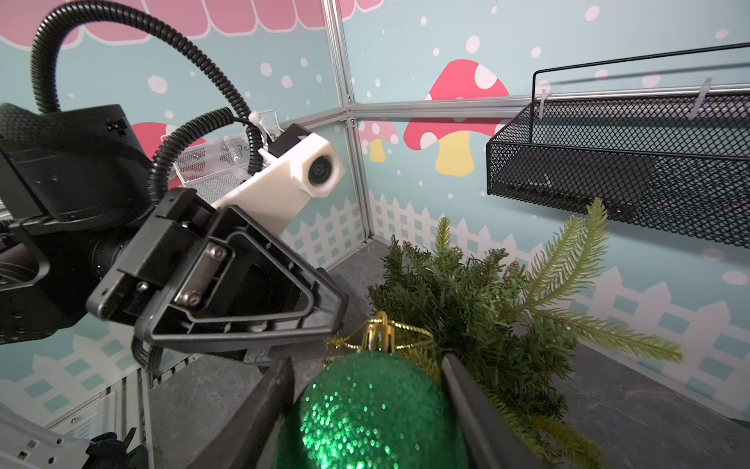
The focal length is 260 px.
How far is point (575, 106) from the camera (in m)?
0.40
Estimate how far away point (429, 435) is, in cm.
6.5
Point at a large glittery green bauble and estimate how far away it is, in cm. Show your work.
Position in the image: (371, 416)
Edges: (291, 410), (452, 410)
Span in pixels = 452 - 291 = 161 px
True span ≈ 4.4 cm
Distance from the camera = focal length * true span / span in pixels = 260 * 4.4 / 161 = 7.1 cm
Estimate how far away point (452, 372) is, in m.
0.08
